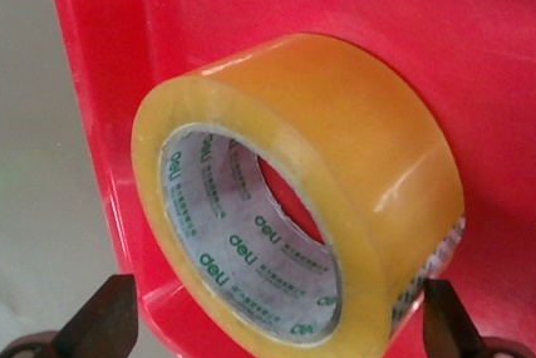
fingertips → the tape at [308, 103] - 7.1 cm
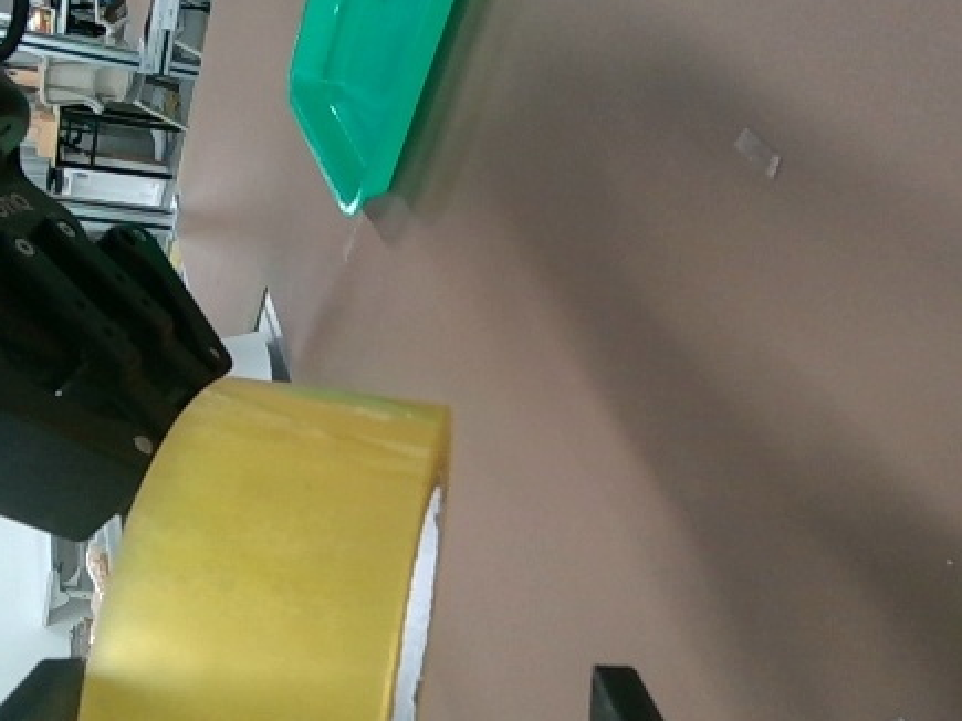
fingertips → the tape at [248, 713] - 3.0 cm
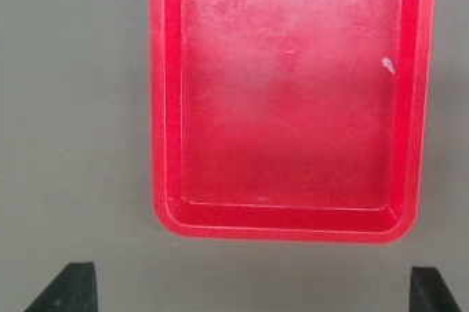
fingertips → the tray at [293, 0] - 38.8 cm
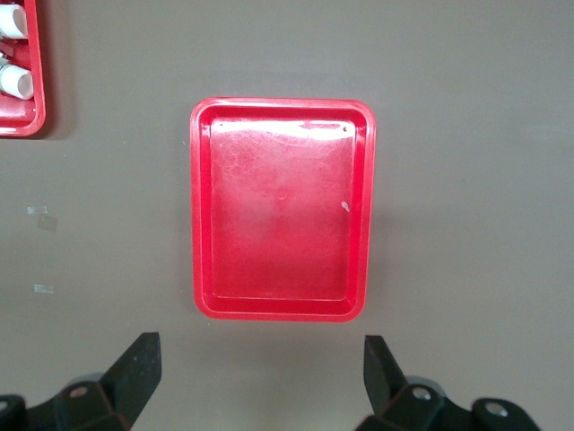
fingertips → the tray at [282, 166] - 38.9 cm
